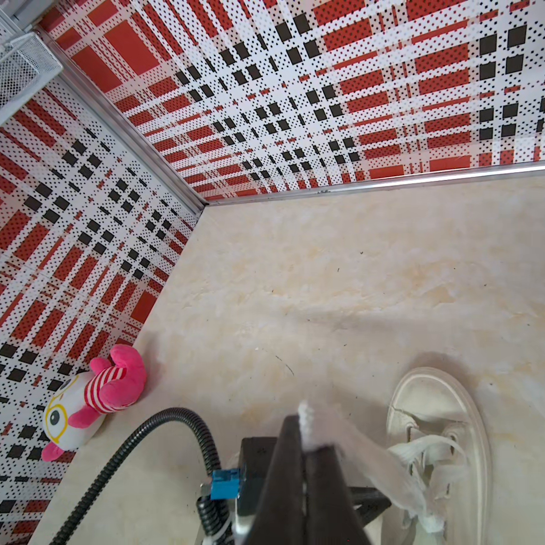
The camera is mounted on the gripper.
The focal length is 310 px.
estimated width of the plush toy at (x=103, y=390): 9.1 cm
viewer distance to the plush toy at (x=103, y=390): 50.0 cm
